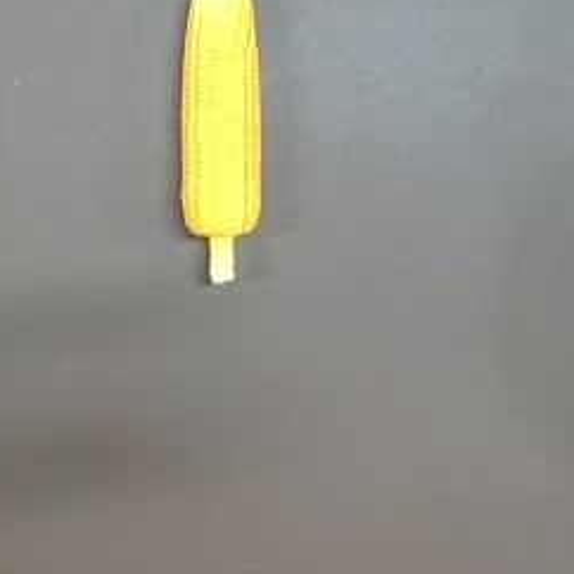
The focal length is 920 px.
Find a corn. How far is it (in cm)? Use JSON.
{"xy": [221, 77], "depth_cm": 54.6}
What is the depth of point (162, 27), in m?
0.580
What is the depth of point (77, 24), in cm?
58.0
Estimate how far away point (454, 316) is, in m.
0.614
